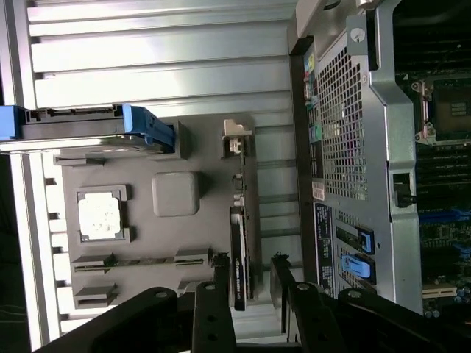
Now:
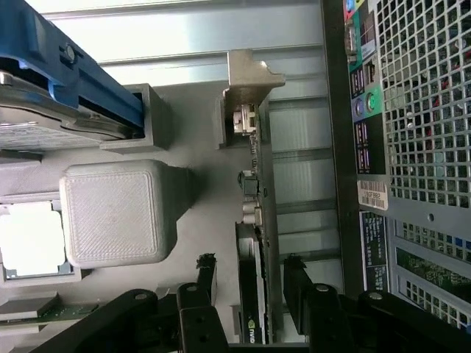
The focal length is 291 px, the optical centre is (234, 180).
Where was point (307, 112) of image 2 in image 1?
[281, 135]
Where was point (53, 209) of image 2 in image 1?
[113, 197]
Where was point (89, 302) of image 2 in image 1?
[133, 259]
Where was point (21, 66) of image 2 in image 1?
[141, 134]
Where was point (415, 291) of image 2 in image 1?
[345, 254]
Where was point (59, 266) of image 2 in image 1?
[115, 234]
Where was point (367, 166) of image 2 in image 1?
[316, 172]
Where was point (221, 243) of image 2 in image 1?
[221, 221]
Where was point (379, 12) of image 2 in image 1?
[319, 79]
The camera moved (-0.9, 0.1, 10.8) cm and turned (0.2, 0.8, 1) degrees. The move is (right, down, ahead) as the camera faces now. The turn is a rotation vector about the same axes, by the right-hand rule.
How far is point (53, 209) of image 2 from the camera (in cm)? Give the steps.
Same point in image 1: (113, 197)
Lens distortion: small
With the camera's turn undone = (113, 197) rotated by (-0.2, -0.8, -1) degrees = (109, 200)
Parallax in x = 109 - 53 = 56 px
Pixels from centre = 109 - 234 = -125 px
Depth = (focal length * move right - pixels from centre * move ahead) / parallax = (291 * (-0.9) - (-125) * 10.8) / 56 = (-261.9 - (-1350)) / 56 = 1088.1 / 56 = 19.4 cm
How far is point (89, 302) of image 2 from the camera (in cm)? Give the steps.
Same point in image 1: (133, 259)
Lens distortion: small
With the camera's turn undone = (133, 259) rotated by (-0.2, -0.8, -1) degrees = (130, 262)
Parallax in x = 130 - 89 = 41 px
Pixels from centre = 130 - 234 = -104 px
Depth = (focal length * move right - pixels from centre * move ahead) / parallax = (291 * (-0.9) - (-104) * 10.8) / 41 = (-261.9 - (-1123.2)) / 41 = 861.3 / 41 = 21.0 cm
